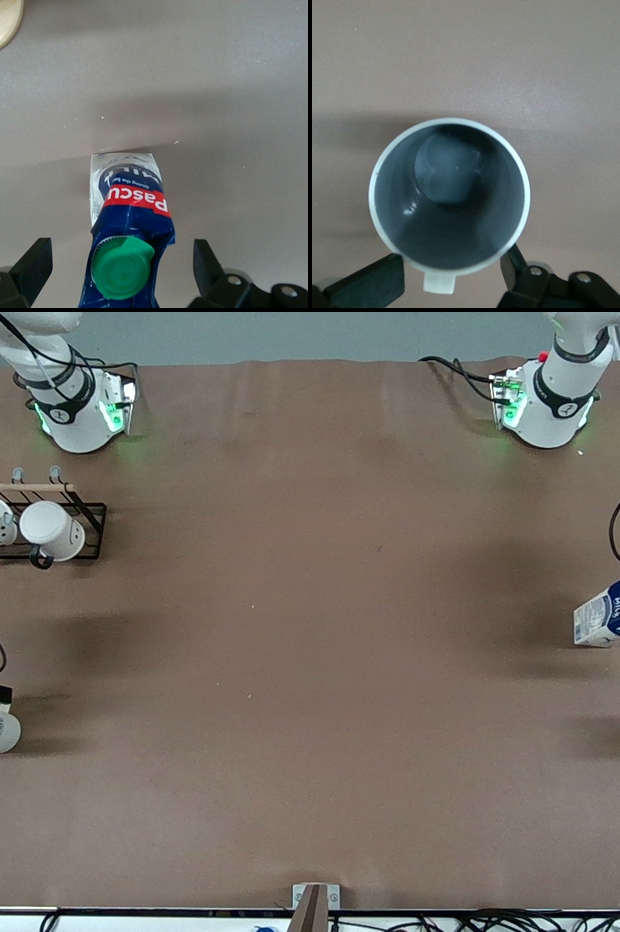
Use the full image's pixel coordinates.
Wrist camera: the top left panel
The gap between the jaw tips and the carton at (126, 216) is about 3.7 centimeters.
